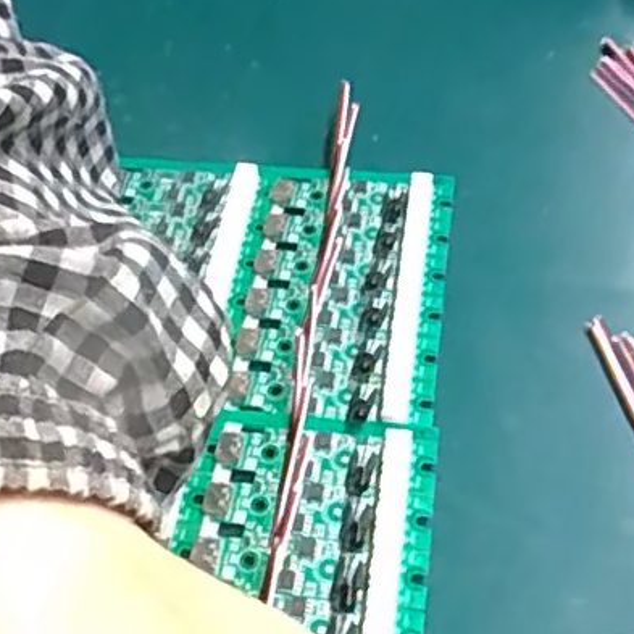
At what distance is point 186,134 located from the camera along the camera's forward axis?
345 mm

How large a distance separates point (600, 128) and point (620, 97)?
1.8cm

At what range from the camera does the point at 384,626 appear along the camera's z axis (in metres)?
0.23

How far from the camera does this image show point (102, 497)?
17.3 centimetres

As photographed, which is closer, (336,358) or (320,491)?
(320,491)

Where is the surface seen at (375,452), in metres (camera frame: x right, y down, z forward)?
(0.017, 0.039, 0.256)

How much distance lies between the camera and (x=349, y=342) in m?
0.28

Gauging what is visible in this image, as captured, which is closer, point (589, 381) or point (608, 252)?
point (589, 381)

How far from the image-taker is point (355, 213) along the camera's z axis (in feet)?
1.02

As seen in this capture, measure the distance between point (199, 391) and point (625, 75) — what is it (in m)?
0.22

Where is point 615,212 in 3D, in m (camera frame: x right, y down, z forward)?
(0.103, -0.036, 0.304)

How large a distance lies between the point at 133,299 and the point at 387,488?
0.10 meters

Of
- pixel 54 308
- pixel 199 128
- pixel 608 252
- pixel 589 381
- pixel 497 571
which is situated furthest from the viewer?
pixel 199 128

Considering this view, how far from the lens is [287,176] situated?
1.055 feet

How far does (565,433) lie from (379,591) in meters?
0.07

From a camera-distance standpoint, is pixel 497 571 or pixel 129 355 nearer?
pixel 129 355

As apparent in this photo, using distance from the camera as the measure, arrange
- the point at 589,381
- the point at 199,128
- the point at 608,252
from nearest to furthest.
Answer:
the point at 589,381
the point at 608,252
the point at 199,128

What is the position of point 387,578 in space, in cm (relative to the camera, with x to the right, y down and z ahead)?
(1.9, 6.8, 23.5)

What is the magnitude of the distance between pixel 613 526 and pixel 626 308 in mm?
73

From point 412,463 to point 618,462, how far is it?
58 millimetres

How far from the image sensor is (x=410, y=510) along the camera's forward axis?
0.25 meters

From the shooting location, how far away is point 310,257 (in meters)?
0.30

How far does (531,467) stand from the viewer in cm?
25.5
